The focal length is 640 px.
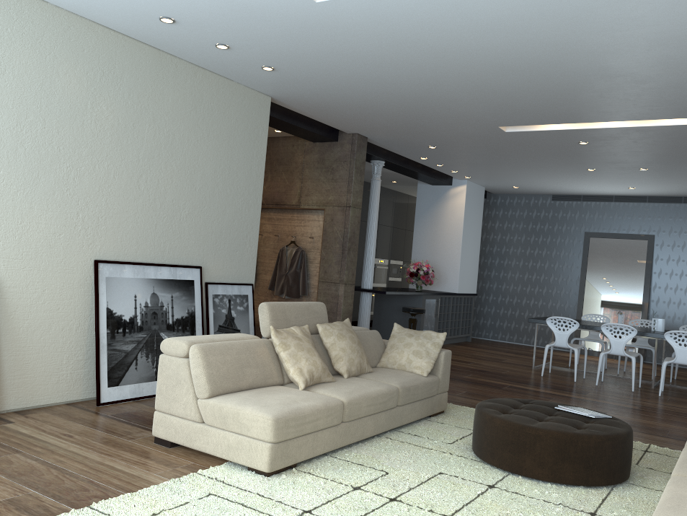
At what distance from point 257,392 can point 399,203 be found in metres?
10.5

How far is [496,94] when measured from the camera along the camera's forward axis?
6.04 metres

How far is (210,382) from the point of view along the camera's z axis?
13.0 feet

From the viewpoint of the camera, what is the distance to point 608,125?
6.93m

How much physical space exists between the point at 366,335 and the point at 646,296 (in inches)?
304

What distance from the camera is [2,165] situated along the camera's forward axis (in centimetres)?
445

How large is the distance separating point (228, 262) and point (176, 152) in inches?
49.5

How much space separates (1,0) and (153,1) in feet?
3.36

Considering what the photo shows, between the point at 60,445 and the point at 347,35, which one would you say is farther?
the point at 347,35

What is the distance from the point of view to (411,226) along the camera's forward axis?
14844 millimetres

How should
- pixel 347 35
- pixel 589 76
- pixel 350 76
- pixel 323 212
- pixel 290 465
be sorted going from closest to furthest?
1. pixel 290 465
2. pixel 347 35
3. pixel 589 76
4. pixel 350 76
5. pixel 323 212

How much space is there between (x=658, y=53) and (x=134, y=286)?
14.7 feet

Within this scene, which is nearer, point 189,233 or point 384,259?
point 189,233

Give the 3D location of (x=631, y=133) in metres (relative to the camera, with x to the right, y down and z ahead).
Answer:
(3.20, -1.38, 7.11)

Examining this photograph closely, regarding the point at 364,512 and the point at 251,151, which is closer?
the point at 364,512

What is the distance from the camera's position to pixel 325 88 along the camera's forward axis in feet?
20.8

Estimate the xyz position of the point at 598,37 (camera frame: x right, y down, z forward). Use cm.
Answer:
(177, -153, 443)

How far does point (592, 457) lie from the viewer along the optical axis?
399 centimetres

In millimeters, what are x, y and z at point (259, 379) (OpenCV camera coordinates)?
(-567, 826, 4343)

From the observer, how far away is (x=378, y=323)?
1089cm

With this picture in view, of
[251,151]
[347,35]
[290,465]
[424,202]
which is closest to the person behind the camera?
[290,465]

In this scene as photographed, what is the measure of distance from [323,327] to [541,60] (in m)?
2.71

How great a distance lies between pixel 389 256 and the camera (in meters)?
14.1
